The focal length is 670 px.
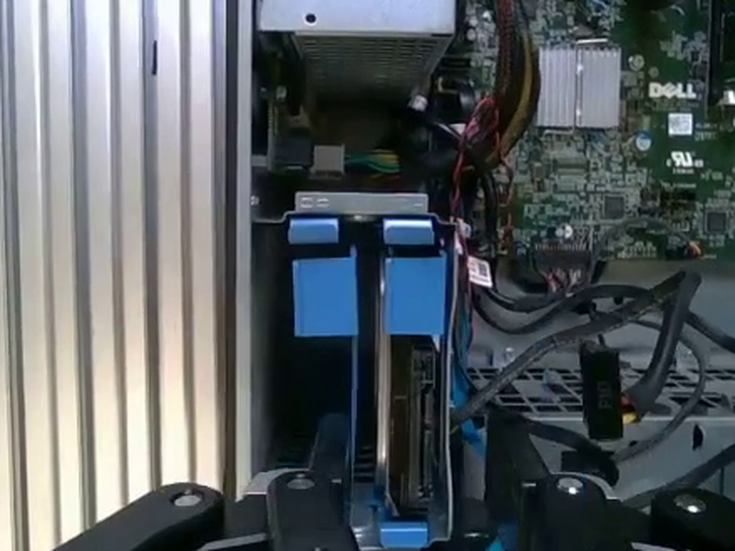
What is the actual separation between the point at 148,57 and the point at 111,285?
0.13 metres

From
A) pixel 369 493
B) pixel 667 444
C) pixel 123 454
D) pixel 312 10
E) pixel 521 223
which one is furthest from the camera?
pixel 123 454

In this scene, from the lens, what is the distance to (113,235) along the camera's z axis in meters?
0.37

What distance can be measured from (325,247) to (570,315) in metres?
0.19

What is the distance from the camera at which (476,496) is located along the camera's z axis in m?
0.24

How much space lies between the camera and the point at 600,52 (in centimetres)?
34.0

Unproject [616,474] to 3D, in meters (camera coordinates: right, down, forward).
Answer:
(0.107, 0.086, 0.289)

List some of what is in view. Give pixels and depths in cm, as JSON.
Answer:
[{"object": "disk", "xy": [411, 407], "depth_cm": 23.3}, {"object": "green motherboard", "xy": [637, 148], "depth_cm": 35.3}]

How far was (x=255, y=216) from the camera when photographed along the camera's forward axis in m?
0.22

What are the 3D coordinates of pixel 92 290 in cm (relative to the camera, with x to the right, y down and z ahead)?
(-15.4, 0.8, 37.2)

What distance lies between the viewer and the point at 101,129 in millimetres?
364

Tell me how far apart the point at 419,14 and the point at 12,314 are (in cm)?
29.3

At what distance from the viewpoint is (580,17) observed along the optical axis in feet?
1.13

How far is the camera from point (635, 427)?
0.955 feet

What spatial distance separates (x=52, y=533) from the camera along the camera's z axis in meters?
0.38

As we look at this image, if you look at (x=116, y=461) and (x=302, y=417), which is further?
(x=116, y=461)

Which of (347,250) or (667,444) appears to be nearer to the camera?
(347,250)

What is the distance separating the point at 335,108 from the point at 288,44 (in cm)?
12.4
